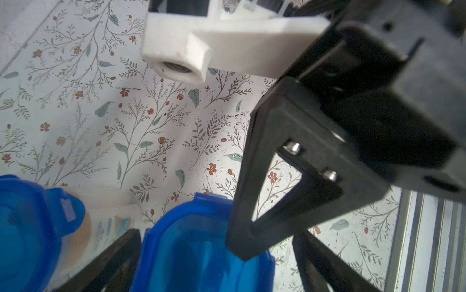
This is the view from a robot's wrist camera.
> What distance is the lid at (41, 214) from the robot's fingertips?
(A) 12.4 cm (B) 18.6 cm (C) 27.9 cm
A
